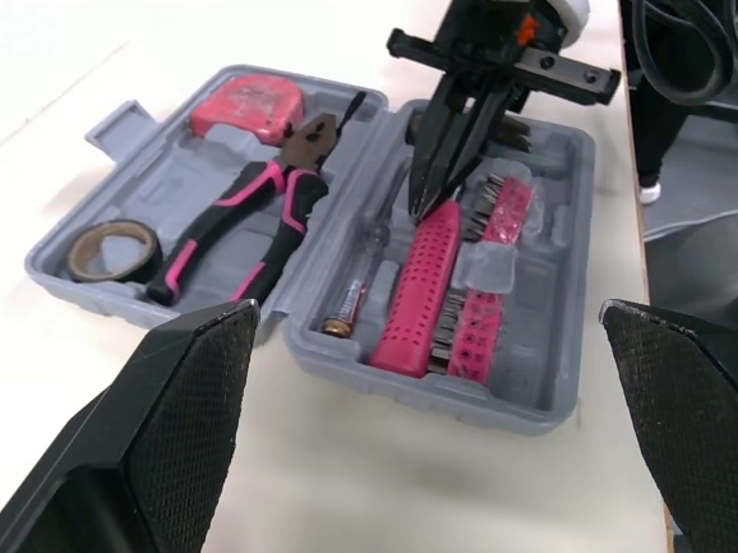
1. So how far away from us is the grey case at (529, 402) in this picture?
8.1in
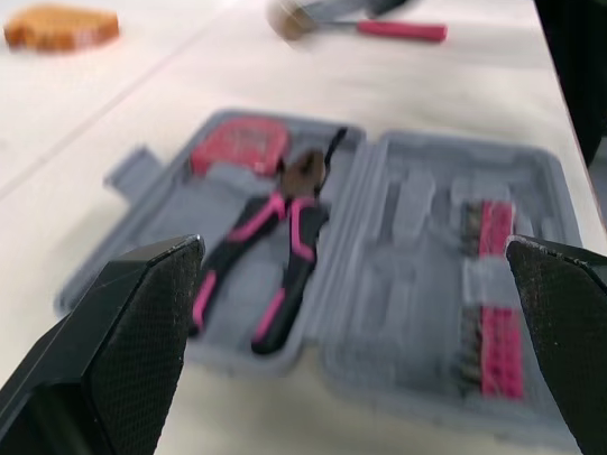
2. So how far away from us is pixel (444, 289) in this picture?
8.9in
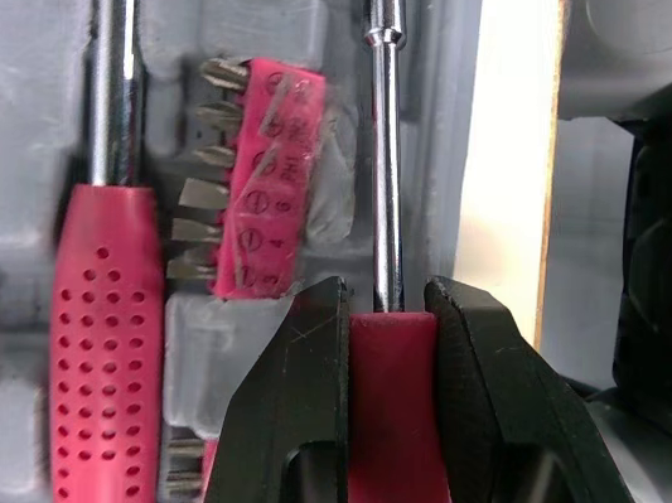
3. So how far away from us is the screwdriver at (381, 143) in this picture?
4.0in
